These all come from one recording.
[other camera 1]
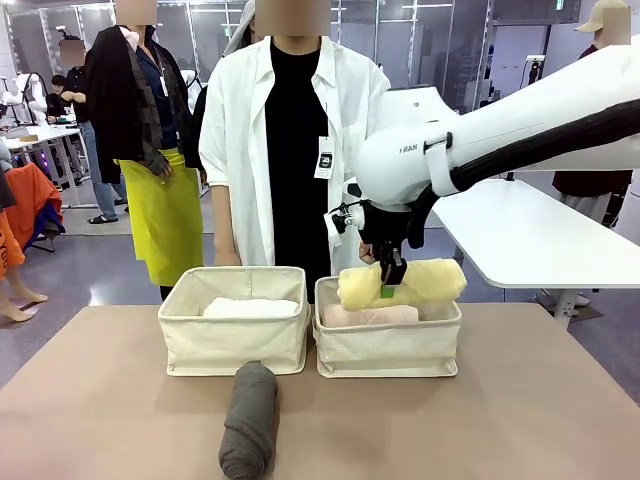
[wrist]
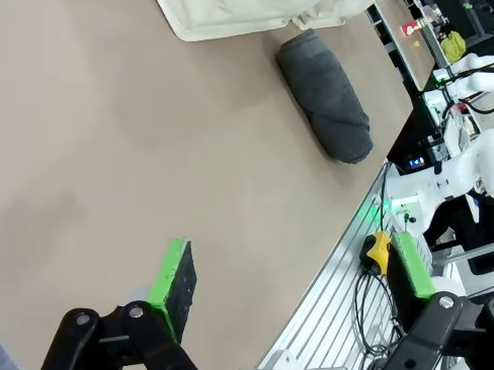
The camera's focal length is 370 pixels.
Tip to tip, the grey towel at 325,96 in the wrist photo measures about 8 inches.
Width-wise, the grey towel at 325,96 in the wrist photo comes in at 3 inches.
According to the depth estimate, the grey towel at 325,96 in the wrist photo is 20 inches from the camera.
